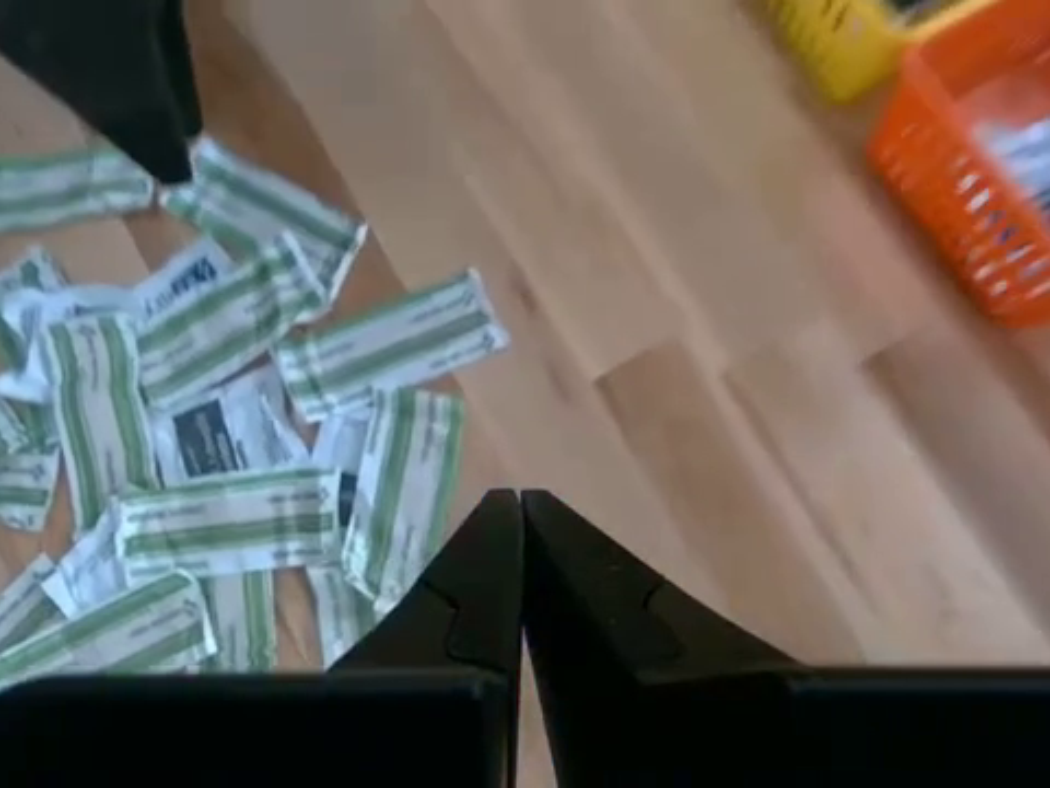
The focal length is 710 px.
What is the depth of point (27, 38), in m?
0.175
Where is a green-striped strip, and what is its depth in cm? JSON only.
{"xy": [259, 532], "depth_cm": 26.2}
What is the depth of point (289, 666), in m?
0.255
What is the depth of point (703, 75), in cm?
29.8
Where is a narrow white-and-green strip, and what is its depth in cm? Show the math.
Pixel: (410, 471)
Opposite edges: (358, 493), (446, 511)
Span in pixels = √((446 - 358)² + (511 - 493)²) = 90 px
True span ≈ 3.3 cm
Depth = focal length · true span / span in pixels = 710 · 3.3 / 90 = 26.0 cm
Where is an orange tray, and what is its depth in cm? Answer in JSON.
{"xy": [1037, 55], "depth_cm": 28.6}
